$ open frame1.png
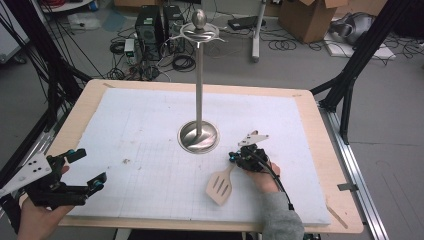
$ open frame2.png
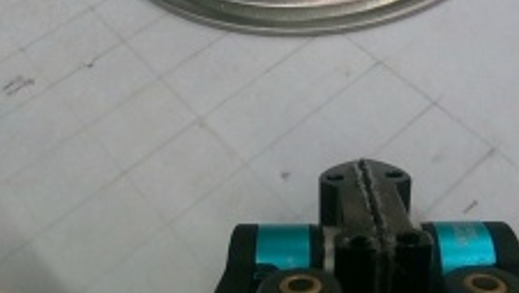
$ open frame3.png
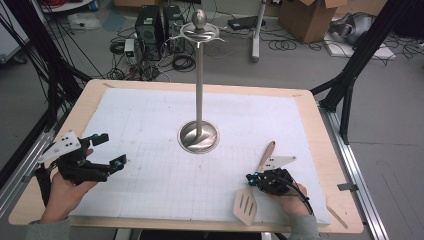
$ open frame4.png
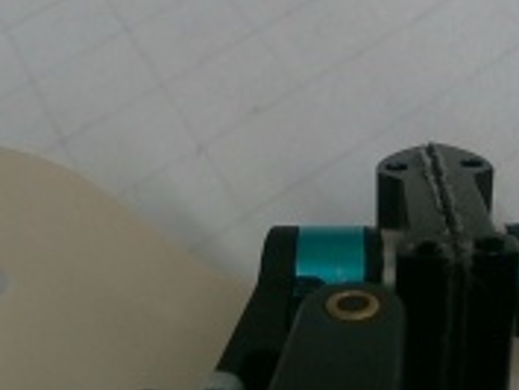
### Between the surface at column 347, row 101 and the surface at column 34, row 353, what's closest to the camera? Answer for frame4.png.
The surface at column 34, row 353.

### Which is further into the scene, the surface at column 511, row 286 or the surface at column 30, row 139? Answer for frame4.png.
The surface at column 30, row 139.

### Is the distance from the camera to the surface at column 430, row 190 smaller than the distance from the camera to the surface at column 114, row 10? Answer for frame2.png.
Yes.

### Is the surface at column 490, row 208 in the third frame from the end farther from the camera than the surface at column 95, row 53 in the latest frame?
No.

